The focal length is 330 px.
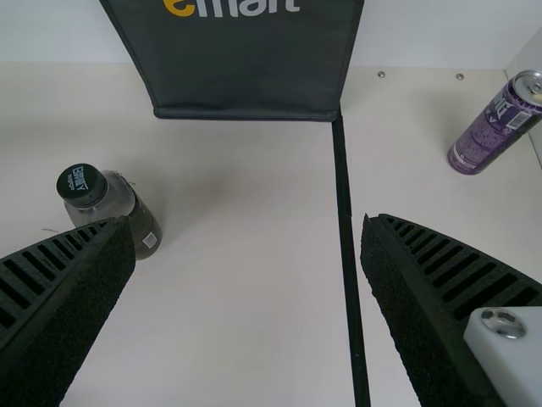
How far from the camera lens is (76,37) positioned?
1.774ft

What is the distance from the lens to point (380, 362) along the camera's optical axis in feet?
1.275

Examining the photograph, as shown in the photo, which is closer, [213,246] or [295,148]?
[213,246]

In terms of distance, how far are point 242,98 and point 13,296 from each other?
1.523 feet

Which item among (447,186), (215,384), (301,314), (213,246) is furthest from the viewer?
(447,186)

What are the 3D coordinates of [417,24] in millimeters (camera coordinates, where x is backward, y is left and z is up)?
(-519, -229, 282)

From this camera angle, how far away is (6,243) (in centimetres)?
44.2

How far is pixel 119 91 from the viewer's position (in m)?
0.556

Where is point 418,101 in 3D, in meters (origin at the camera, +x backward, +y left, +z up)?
(-0.560, -0.249, 0.172)

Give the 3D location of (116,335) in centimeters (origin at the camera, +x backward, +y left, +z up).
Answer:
(-39.6, 18.6, -15.9)

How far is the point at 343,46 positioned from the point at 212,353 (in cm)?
41.0

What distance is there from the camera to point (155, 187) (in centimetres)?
48.1

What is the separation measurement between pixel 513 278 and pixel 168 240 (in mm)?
420

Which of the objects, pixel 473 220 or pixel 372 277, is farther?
pixel 473 220

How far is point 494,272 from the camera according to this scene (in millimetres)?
78

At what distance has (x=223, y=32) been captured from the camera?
391mm

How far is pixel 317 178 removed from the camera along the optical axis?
0.492 m

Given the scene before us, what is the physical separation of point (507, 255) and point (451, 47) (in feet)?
1.156

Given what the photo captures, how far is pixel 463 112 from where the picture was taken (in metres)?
0.552

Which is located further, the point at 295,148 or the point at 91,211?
the point at 295,148

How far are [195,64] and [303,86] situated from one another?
154 millimetres

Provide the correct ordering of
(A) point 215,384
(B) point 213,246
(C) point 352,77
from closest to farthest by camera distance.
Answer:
(A) point 215,384 < (B) point 213,246 < (C) point 352,77

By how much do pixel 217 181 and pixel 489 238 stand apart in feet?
1.282
